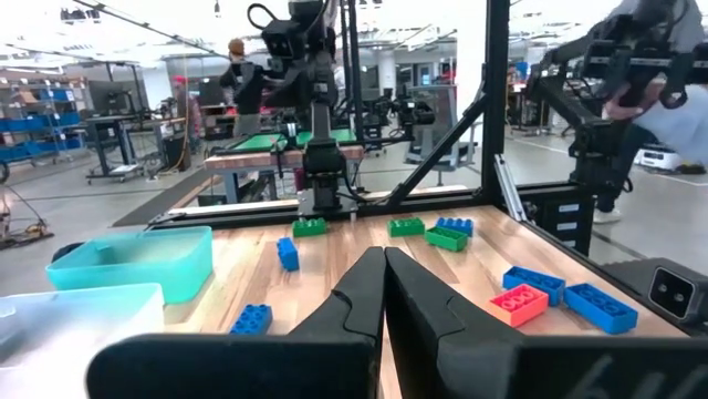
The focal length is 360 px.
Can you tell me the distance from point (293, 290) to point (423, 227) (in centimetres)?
27.1

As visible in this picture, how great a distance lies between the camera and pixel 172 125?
5045 mm

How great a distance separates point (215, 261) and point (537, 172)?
3272 mm

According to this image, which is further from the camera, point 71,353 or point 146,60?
point 146,60

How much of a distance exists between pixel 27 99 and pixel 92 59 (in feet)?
3.76

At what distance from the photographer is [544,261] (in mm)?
516

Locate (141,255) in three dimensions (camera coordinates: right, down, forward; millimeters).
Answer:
(-342, 83, 564)

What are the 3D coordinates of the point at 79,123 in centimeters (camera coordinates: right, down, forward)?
(-411.0, -117.2, 524.6)

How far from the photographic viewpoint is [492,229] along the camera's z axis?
2.095ft

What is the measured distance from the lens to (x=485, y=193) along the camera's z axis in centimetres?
77.1

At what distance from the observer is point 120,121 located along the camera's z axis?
5.08m

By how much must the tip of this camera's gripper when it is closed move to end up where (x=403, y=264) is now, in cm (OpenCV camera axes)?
(0.2, -0.3, -1.8)

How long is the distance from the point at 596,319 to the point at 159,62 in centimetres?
553.7

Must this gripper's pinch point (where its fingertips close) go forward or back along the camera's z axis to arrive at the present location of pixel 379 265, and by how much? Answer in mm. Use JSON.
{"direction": "back", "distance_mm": 19}

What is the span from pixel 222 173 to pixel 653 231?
3.08m

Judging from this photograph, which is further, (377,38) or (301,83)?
(377,38)

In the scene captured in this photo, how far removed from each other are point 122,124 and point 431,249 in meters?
5.87

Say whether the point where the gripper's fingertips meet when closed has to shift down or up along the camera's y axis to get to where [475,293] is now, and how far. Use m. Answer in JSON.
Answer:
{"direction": "down", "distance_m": 0.094}

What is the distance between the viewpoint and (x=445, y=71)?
4392mm

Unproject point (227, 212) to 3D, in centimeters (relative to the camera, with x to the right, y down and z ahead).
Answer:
(-28.9, 2.1, 80.1)

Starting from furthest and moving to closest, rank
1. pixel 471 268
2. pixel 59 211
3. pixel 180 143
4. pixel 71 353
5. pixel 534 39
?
pixel 180 143
pixel 534 39
pixel 59 211
pixel 471 268
pixel 71 353

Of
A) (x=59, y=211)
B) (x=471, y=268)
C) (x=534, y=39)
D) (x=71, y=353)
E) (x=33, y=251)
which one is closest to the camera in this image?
(x=71, y=353)

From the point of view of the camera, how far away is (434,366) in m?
0.06

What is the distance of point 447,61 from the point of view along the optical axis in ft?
14.29

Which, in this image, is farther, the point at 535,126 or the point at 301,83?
the point at 535,126

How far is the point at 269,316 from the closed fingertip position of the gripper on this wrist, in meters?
0.34

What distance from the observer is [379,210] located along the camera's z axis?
2.500 feet
